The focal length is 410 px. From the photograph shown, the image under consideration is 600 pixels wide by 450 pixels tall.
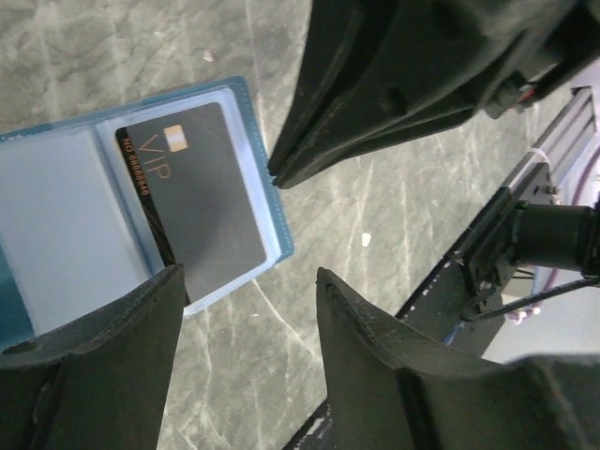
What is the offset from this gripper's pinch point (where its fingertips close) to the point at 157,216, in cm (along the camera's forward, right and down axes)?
(2.7, -4.4, -2.2)

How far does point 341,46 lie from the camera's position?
11.2 cm

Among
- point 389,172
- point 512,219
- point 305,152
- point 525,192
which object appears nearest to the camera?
point 305,152

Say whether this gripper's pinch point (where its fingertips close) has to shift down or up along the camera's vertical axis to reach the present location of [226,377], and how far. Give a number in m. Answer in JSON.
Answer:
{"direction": "down", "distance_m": 0.066}

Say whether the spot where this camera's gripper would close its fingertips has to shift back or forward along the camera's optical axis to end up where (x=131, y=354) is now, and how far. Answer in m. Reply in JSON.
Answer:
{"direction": "back", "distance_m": 0.061}

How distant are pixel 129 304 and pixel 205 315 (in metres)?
0.114

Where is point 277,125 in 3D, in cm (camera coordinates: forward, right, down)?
(23.3, -1.3, -5.7)

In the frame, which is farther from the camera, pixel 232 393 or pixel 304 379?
pixel 304 379

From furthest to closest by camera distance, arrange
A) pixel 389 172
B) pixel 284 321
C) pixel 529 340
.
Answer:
1. pixel 529 340
2. pixel 389 172
3. pixel 284 321

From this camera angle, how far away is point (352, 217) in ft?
0.920

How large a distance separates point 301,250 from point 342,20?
161mm

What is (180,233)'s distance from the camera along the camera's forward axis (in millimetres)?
183

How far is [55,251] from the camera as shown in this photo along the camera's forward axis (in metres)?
0.139

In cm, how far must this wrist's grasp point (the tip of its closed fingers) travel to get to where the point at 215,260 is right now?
5.3

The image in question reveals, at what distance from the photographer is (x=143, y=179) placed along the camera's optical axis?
0.558 ft

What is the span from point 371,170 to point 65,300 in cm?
21.3

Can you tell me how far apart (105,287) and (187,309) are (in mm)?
42

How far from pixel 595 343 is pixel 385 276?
0.598 metres

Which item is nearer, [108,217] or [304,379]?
[108,217]

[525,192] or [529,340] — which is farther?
[529,340]

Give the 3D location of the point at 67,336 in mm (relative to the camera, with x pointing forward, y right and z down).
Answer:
(79, -48, 23)

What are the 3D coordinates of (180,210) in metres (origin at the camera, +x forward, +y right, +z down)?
(0.182, -0.055, -0.007)

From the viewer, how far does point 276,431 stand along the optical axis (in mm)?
249

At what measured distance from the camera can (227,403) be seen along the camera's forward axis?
0.223 meters

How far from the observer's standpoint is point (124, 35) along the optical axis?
0.172 meters

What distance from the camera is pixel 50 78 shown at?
15.4 centimetres

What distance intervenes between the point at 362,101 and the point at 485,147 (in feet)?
1.076
